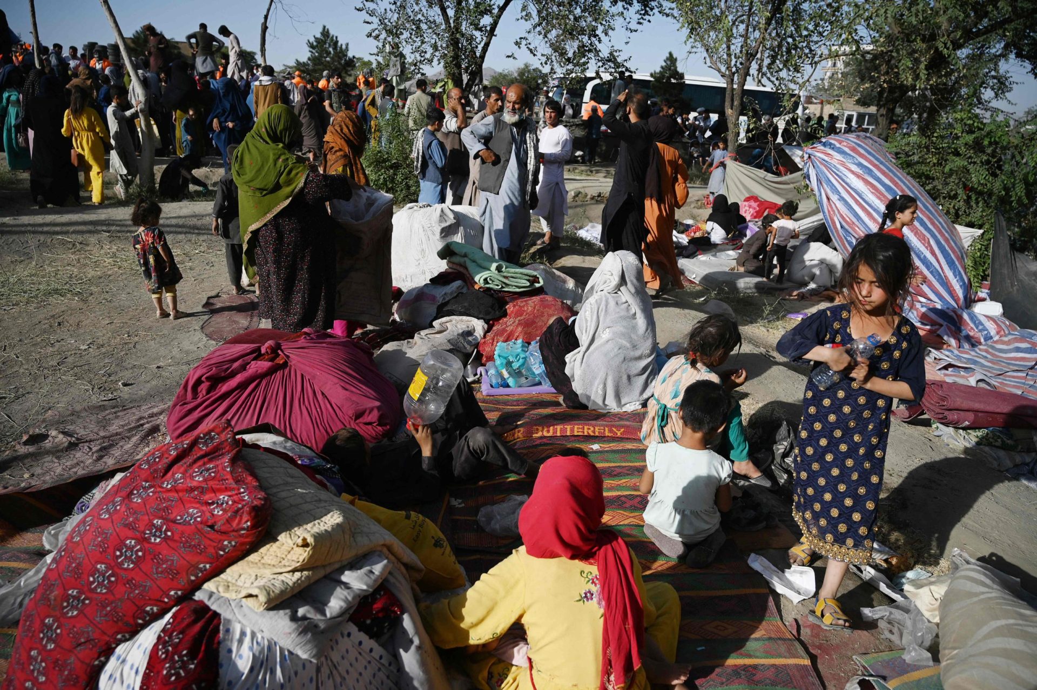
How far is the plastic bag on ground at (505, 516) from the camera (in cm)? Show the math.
Opposite edges: (478, 523), (528, 496)
Real size ~ 24.0 cm
Size in the image = sqrt((528 - 478)**2 + (523 - 496)**2) = 57 px
Focal length ~ 680 px
Depth = focal length * real size / size in the image = 680 * 24.0 / 57 = 286.3 cm
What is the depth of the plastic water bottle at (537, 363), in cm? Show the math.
Opposite edges: (532, 341), (546, 387)
Real size ~ 31.5 cm
Size in the image = sqrt((546 - 532)**2 + (387 - 341)**2) = 48 px
Depth = focal length * real size / size in the image = 680 * 31.5 / 48 = 446.2 cm
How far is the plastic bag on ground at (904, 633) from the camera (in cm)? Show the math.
Opposite edges: (875, 607), (933, 664)
Real size ~ 30.4 cm
Size in the image = sqrt((933 - 875)**2 + (664 - 607)**2) = 81 px
Depth = focal length * real size / size in the image = 680 * 30.4 / 81 = 255.2 cm
